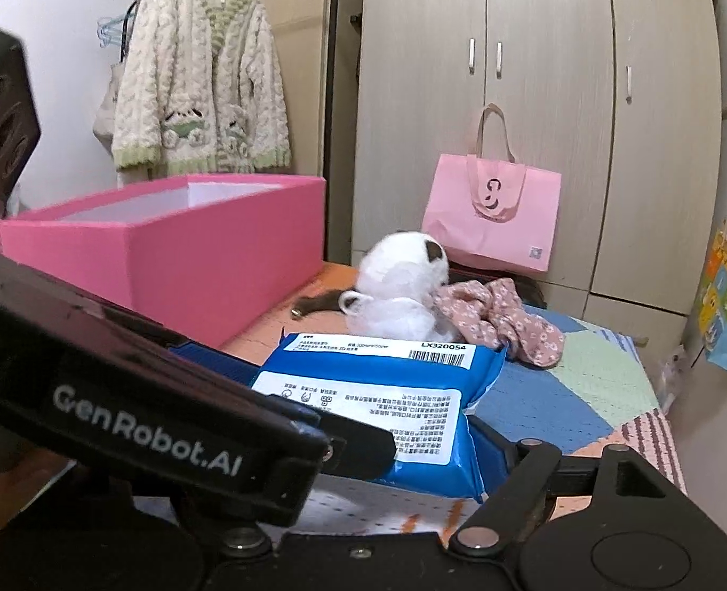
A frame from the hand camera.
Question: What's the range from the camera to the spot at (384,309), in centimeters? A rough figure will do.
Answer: 28

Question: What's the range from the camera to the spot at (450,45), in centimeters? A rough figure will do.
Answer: 90

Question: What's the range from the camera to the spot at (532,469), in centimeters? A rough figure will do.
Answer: 8

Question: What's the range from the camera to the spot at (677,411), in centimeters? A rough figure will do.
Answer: 81

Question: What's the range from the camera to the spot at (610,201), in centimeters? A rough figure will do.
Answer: 88

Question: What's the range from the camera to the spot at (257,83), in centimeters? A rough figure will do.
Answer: 106

